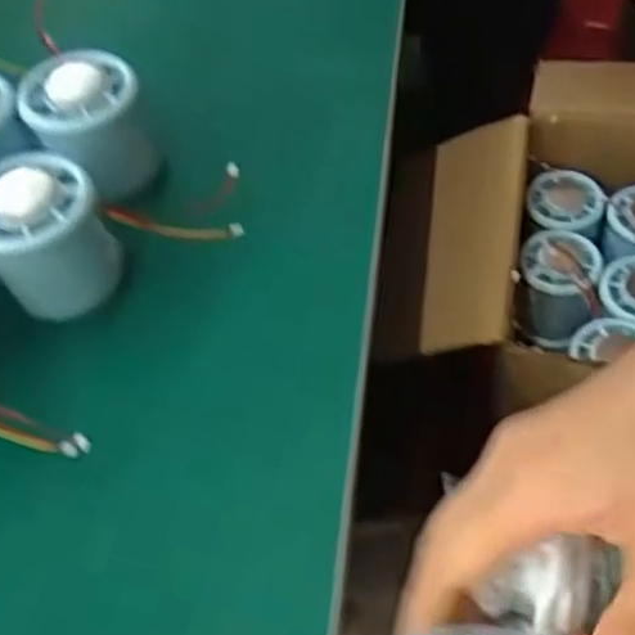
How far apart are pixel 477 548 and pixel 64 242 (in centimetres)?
22.9

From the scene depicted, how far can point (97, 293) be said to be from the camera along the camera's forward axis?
405 millimetres

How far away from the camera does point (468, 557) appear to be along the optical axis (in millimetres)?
248

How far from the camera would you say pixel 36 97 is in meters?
0.420

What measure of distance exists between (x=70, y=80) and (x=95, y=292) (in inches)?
4.23

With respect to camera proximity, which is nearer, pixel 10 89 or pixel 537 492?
pixel 537 492

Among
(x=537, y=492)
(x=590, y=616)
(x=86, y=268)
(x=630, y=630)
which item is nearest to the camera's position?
(x=630, y=630)

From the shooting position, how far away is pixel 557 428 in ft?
0.794

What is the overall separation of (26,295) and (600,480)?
0.274 metres

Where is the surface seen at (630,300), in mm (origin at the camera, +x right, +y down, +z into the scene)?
(205, -11, 531)

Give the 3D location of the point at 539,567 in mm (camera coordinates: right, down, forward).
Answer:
(69, 77, 255)

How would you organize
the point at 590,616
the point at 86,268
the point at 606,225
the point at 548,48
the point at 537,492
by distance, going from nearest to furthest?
the point at 537,492 → the point at 590,616 → the point at 86,268 → the point at 606,225 → the point at 548,48

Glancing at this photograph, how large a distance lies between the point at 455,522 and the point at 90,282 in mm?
220

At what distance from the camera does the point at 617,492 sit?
0.748ft

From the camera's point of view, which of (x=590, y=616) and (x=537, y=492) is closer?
(x=537, y=492)

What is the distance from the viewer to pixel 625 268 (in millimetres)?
549

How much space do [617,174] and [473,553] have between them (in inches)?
17.06

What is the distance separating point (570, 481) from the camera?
0.765ft

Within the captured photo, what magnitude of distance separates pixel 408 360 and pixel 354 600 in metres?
0.141

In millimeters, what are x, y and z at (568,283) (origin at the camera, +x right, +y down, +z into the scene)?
(169, -23, 548)

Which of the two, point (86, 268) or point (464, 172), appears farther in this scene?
point (464, 172)

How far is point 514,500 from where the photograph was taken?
24.1 centimetres

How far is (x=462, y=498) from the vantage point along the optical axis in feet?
0.835
